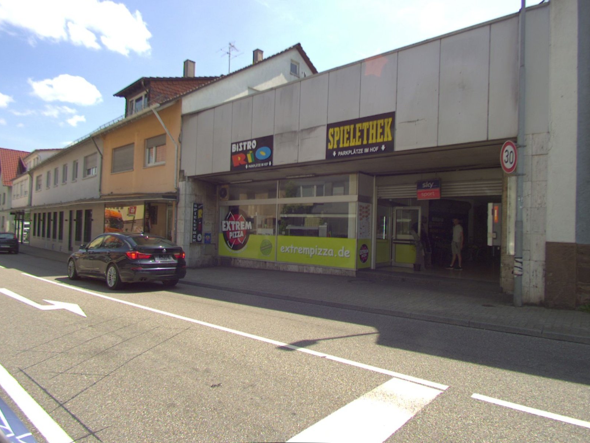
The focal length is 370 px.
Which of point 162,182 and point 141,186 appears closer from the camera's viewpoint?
point 162,182

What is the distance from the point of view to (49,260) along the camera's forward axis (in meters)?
20.8

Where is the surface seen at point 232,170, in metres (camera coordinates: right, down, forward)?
(-2.23, -1.77, 12.98)

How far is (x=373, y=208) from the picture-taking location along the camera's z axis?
39.5ft

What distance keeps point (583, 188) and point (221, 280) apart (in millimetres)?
9324

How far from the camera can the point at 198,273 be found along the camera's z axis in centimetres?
980

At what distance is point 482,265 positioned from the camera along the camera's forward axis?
51.5 ft

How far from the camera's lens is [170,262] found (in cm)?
927

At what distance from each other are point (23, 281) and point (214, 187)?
7367 millimetres

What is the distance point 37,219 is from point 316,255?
30154mm

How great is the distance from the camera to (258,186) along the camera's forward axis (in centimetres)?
1554

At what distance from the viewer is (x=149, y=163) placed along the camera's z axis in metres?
17.1

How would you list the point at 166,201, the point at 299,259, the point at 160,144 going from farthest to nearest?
the point at 166,201, the point at 160,144, the point at 299,259

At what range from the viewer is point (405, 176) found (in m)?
11.5

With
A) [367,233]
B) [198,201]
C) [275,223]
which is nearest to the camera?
[367,233]

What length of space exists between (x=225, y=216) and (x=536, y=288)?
37.8ft

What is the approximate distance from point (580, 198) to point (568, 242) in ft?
2.70

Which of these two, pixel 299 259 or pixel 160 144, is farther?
pixel 160 144

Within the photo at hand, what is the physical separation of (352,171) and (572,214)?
18.8ft

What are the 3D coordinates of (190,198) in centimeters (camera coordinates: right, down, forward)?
(-421, -90, 1479)

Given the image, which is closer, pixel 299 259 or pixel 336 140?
pixel 336 140

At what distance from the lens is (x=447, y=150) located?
881cm

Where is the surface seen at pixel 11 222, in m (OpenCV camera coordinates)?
(-35.03, 0.16, 44.68)
